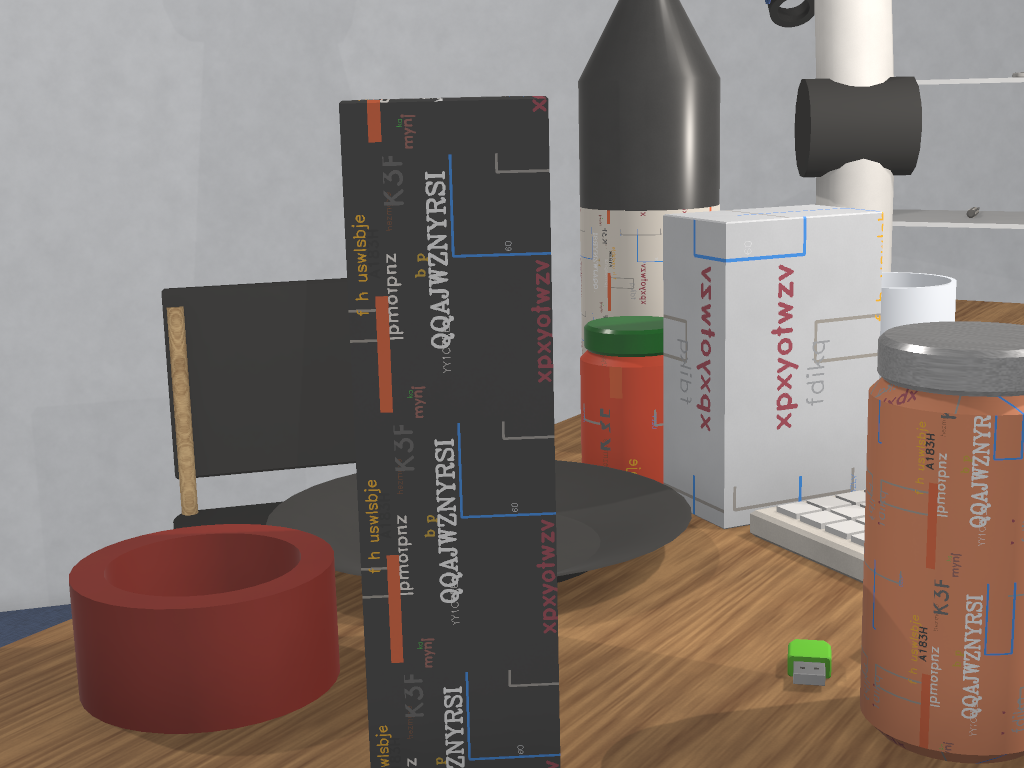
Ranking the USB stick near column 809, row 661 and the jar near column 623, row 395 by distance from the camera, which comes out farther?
jar
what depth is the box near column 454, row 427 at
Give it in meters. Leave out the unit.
0.428
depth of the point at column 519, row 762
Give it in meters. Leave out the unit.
0.451
